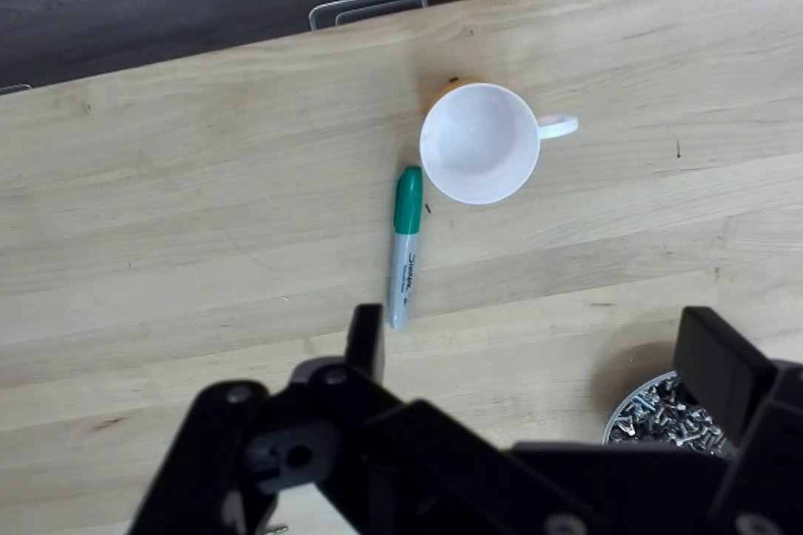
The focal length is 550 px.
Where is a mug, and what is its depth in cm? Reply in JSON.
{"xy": [484, 132], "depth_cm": 40.3}
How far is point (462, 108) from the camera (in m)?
0.367
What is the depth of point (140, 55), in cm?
124.6
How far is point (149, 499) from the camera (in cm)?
8.1
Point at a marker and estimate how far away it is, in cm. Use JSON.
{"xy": [408, 201], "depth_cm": 41.0}
